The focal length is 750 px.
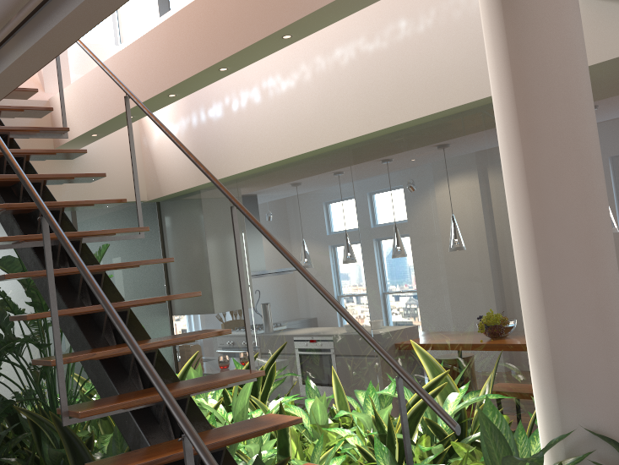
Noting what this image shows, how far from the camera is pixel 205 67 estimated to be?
408cm

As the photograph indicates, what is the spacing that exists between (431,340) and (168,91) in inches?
83.1

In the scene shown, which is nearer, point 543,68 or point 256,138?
point 543,68

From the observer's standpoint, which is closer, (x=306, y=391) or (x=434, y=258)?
(x=434, y=258)

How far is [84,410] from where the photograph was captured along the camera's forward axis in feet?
8.09

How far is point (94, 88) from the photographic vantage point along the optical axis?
514cm

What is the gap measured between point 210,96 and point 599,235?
3.50 m

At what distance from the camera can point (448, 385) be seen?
11.5 ft

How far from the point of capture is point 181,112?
225 inches

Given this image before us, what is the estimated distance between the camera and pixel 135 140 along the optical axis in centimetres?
622

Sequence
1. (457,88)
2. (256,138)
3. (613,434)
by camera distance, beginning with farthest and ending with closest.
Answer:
1. (256,138)
2. (457,88)
3. (613,434)

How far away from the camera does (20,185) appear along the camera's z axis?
11.9 ft

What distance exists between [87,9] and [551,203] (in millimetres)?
1577

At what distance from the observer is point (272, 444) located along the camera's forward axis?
3.45 meters

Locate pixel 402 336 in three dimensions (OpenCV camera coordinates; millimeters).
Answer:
(534, 601, 4348)

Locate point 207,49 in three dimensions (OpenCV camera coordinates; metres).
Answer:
(-0.56, -1.00, 4.05)

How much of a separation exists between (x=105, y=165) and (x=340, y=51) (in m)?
2.52

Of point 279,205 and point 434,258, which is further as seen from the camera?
point 279,205

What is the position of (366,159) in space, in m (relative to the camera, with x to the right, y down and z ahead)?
(0.34, -0.43, 4.47)

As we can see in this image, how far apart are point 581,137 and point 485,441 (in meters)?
1.05

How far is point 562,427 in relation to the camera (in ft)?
8.25

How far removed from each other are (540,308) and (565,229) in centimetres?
28

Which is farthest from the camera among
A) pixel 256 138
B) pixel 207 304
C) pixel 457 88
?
pixel 207 304
